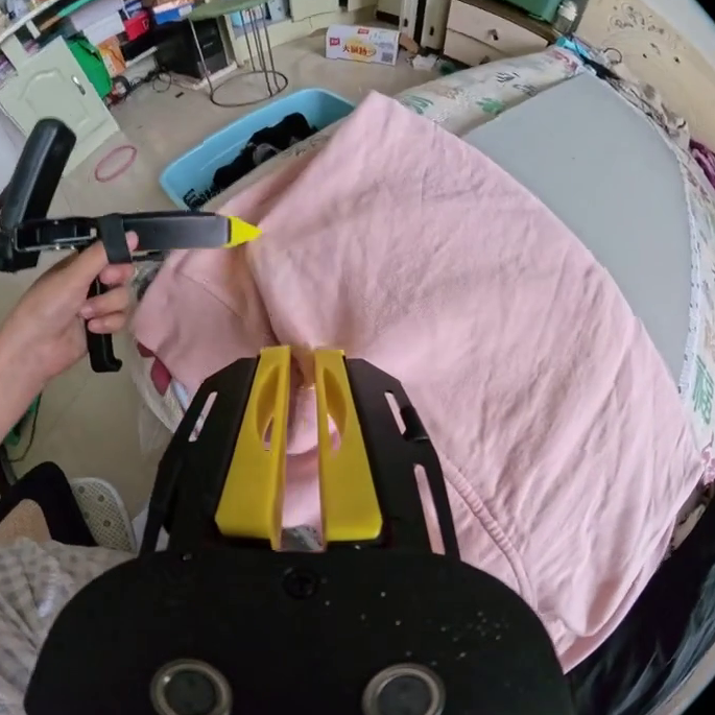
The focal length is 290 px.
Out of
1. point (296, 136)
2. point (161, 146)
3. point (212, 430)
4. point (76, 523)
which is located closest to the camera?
point (212, 430)

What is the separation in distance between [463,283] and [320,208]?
0.124 m

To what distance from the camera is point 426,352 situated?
0.188 meters

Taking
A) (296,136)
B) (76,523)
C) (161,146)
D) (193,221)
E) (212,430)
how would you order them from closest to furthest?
(212,430) → (193,221) → (76,523) → (296,136) → (161,146)

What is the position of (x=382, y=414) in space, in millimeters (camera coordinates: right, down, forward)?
(8, 18, 89)

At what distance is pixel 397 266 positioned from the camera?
7.88 inches

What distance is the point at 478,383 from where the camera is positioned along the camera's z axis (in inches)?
7.46

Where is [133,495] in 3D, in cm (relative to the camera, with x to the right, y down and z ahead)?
(-68.1, 44.5, 66.7)

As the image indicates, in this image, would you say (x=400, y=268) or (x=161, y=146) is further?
(x=161, y=146)

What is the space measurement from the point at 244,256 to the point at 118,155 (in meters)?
1.604

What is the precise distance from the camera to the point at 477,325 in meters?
0.196

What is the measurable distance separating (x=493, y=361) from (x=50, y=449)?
1.340 meters

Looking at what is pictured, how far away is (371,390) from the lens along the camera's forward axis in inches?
3.86

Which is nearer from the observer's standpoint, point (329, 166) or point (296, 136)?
point (329, 166)

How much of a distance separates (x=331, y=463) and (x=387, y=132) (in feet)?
0.932

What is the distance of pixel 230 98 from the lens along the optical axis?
3.396 feet

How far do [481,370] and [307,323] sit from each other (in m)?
0.122

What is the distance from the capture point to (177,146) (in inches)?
37.15

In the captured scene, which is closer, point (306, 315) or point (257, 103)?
point (306, 315)

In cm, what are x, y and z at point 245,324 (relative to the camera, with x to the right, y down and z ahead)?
(-8.1, -2.5, 20.1)

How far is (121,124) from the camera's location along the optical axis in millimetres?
976

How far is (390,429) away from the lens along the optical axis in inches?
3.34

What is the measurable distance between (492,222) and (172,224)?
0.252 metres
